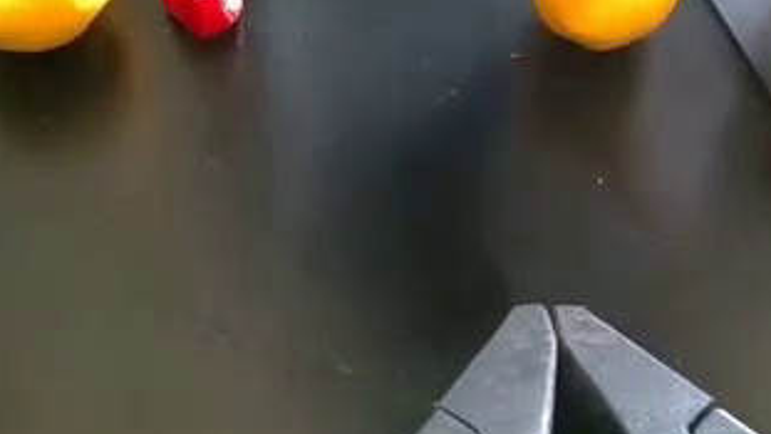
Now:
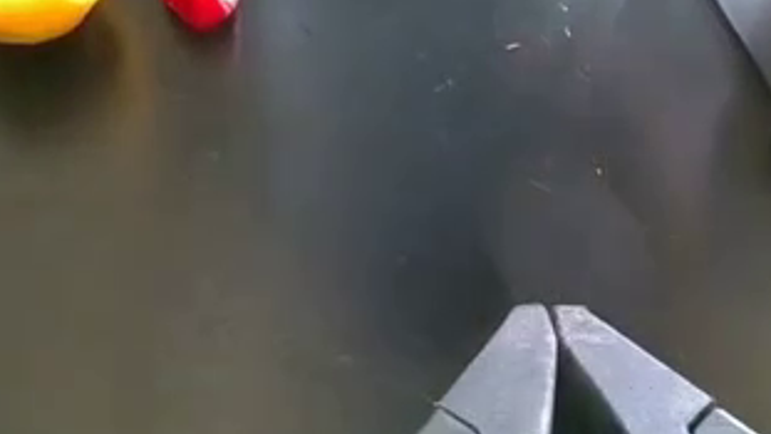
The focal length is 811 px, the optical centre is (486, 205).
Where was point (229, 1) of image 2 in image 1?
[232, 9]
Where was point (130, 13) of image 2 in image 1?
[133, 20]
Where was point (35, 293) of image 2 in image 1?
[39, 300]
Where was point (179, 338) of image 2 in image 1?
[182, 345]
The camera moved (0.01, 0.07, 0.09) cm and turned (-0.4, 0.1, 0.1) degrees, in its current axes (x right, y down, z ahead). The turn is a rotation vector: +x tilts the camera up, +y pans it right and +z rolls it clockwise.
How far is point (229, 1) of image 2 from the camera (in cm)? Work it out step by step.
Same point in image 1: (232, 9)
Lens distortion: small
Without the rotation = (232, 9) rotated by (0.4, -0.1, -0.1) degrees = (230, 3)
Parallax in y = 3 - 1 = 2 px, too small to triangulate
Depth by eye: about 27.6 cm
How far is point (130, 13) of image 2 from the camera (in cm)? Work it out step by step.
Same point in image 1: (133, 20)
Lens distortion: small
Without the rotation = (133, 20) rotated by (0.4, -0.1, -0.1) degrees = (130, 15)
Parallax in y = 15 - 13 = 2 px, too small to triangulate
Depth by eye: about 28.0 cm
